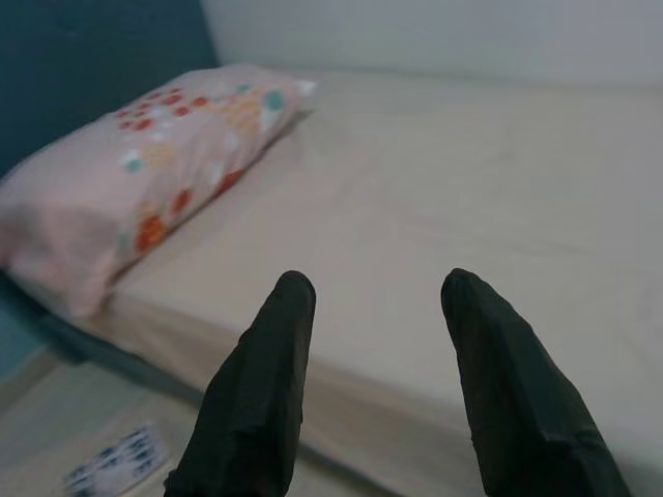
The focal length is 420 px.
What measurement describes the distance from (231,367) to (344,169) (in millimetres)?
761

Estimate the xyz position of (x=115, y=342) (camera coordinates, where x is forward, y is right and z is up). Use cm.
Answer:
(76.7, -39.6, -17.0)

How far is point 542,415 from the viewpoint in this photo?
6.3cm

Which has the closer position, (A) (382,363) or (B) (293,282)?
(B) (293,282)

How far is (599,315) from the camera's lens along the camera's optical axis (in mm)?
506

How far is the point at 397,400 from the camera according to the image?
0.482m

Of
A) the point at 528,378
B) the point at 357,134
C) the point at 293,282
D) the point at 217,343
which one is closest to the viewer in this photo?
the point at 528,378

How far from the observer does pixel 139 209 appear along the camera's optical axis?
2.227 feet

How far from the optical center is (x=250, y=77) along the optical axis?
869 mm

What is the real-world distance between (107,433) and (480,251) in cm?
91.4

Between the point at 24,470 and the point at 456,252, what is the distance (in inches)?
40.04

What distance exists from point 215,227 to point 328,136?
0.323 m

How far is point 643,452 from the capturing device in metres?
0.397

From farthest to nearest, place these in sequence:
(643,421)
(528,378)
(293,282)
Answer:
(643,421) → (293,282) → (528,378)

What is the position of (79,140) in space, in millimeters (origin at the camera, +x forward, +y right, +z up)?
(743, -447, 190)

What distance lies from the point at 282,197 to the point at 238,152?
0.131 meters

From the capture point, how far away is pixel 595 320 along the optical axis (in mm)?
501

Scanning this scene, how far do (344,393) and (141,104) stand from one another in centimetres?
66.3

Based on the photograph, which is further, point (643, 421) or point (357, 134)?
point (357, 134)

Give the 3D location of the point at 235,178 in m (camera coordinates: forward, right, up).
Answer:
(0.820, -0.190, 0.134)

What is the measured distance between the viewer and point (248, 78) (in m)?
0.864

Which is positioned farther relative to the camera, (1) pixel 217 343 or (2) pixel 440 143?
(2) pixel 440 143

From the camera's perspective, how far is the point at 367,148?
85.0 centimetres
